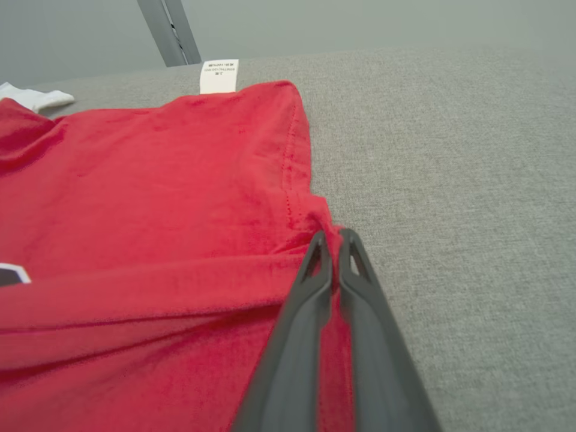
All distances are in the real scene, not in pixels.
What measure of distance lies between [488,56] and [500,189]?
7.63 inches

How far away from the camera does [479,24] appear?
526 millimetres

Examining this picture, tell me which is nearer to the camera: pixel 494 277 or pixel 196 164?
pixel 494 277

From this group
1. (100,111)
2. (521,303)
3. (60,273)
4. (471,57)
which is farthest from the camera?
(471,57)

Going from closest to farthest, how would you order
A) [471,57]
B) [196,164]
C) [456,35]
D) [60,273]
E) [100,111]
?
[60,273]
[196,164]
[100,111]
[471,57]
[456,35]

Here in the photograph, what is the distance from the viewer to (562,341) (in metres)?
0.102

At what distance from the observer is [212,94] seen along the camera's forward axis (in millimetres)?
210

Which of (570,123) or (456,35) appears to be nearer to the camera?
(570,123)

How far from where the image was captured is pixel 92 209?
0.170 m

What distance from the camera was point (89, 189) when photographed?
7.08 inches

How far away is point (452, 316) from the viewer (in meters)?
0.114

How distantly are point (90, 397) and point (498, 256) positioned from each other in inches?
6.81

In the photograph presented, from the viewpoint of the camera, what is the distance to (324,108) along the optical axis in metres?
0.216

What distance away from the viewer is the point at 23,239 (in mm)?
161

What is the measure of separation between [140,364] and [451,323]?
12.0 cm

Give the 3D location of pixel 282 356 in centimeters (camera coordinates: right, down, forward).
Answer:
(-0.1, 2.9, 6.1)

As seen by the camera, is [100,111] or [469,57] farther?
[469,57]

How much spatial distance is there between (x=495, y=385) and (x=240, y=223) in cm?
12.2

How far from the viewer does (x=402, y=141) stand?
182mm

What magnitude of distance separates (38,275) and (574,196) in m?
0.276

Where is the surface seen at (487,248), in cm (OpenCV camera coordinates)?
(9.4, 1.5, 12.9)

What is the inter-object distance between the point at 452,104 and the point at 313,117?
10.4cm

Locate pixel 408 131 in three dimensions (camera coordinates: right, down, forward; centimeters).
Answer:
(8.0, -5.6, 18.9)
